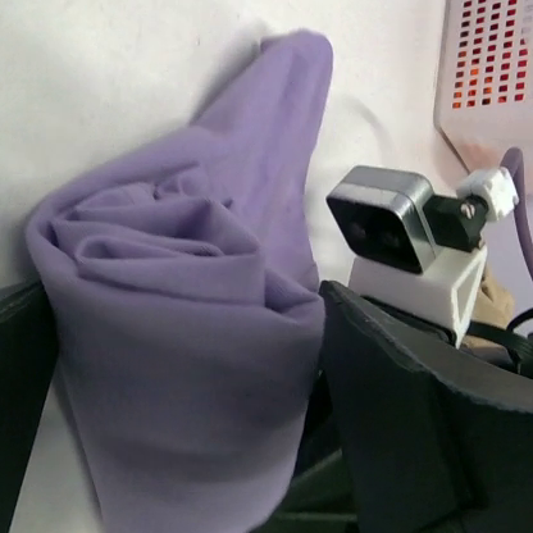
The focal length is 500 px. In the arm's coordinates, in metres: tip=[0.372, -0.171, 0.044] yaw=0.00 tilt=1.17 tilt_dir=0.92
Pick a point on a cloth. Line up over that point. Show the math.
Cloth: at (172, 254)
Where the gripper would land: (188, 288)
Gap right in the image ≈ -0.010 m
Gap up in the image ≈ 0.011 m
Image right, in the arm's axes = (cos(yaw), sin(yaw)) = (cos(0.00), sin(0.00)) = (1.000, 0.000)
Image up, in the arm's axes = (-sin(yaw), cos(yaw)) = (0.000, 1.000)
Move = gap right × image right + gap up × image up = -0.010 × (1.000, 0.000) + 0.011 × (0.000, 1.000) = (-0.010, 0.011) m
New position = tip + move = (0.372, -0.171) + (-0.010, 0.011) = (0.362, -0.160) m
Length of the move = √((-0.010)² + 0.011²) = 0.015 m
Already lined up (within 0.02 m)? 0.015 < 0.02, so yes
